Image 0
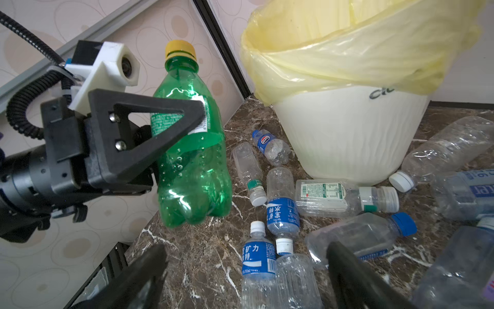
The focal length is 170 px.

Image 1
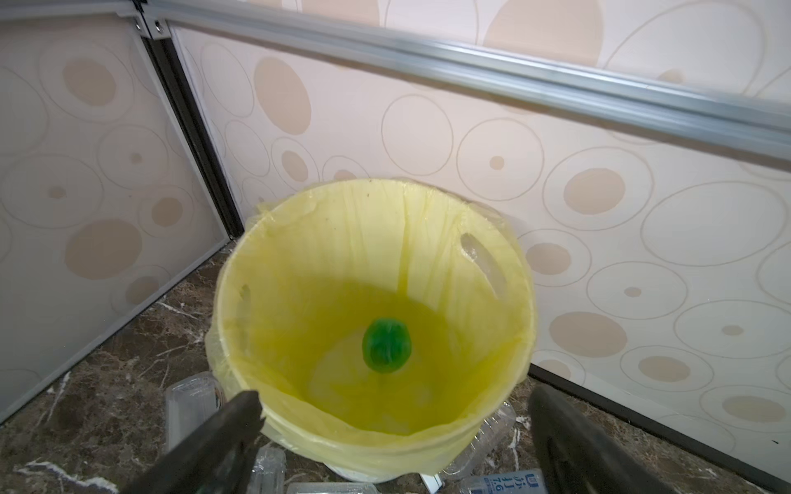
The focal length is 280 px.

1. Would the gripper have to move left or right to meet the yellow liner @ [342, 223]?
left
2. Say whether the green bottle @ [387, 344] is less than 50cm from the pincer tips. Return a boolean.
True
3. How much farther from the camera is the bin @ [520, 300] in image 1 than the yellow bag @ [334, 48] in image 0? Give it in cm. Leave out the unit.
9.1
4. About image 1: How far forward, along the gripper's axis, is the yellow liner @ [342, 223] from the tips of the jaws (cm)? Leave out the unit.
27.0
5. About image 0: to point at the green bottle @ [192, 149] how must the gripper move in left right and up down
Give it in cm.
4.2 left and 2.6 up
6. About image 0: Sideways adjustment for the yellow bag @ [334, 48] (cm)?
8.0 right
